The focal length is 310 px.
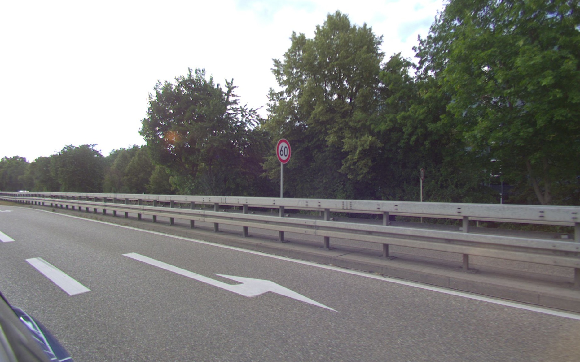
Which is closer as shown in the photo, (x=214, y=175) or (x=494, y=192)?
(x=494, y=192)

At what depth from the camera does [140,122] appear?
30014 millimetres

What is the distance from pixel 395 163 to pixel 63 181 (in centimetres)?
5858

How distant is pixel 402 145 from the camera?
16187mm

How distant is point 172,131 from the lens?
26.7m

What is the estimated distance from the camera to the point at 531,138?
12.8 meters

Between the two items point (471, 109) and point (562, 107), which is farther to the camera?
point (471, 109)

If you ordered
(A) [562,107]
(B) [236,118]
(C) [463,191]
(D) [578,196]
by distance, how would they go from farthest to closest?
1. (B) [236,118]
2. (D) [578,196]
3. (C) [463,191]
4. (A) [562,107]

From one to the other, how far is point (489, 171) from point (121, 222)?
17001 mm

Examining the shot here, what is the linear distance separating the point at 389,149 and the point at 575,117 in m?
7.84

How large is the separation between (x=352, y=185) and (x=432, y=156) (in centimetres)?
504

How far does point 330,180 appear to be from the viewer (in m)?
21.3

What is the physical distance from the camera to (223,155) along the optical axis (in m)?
28.1

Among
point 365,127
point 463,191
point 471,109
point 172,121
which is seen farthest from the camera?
point 172,121

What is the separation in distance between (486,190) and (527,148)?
2799mm

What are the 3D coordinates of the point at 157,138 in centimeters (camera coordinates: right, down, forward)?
(-1271, -397, 2939)

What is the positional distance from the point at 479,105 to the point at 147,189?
56823mm

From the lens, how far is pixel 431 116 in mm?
15616

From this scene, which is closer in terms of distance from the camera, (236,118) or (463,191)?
(463,191)

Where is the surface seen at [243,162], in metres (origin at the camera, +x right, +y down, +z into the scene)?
(-4.45, -1.76, 29.57)

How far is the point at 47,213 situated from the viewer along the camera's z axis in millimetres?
18664

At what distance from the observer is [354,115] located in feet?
58.7

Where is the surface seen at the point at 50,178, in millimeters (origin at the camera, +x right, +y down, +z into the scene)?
(-52017, -629, 66317)
